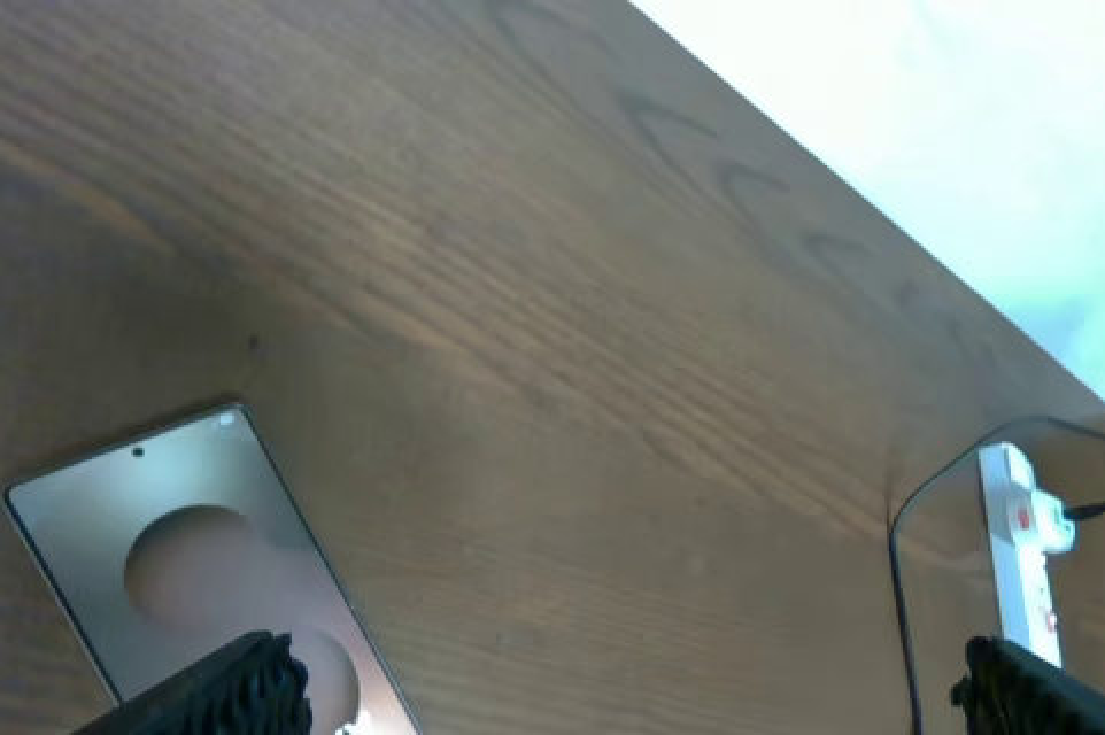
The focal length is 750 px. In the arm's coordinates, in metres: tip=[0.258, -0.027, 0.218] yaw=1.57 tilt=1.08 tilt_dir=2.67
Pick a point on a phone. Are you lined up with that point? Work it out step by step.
Phone: pixel (187, 563)
Spot straight below the gripper: (202, 729)
Error right in the picture ~ -0.019 m
Error up in the picture ~ 0.053 m
Picture right, in the arm's axes = (cos(yaw), sin(yaw)) = (cos(1.57), sin(1.57)) = (0.001, 1.000)
Picture up, in the arm's axes = (-sin(yaw), cos(yaw)) = (-1.000, 0.001)
Move = error right * picture right + error up * picture up = -0.019 * (0.001, 1.000) + 0.053 * (-1.000, 0.001) = (-0.053, -0.019) m
Goal = tip + move = (0.258, -0.027) + (-0.053, -0.019) = (0.205, -0.046) m
Distance to move = sqrt((-0.053)**2 + (-0.019)**2) = 0.056 m
Lined up (within 0.02 m)? 0.056 >= 0.02, so no
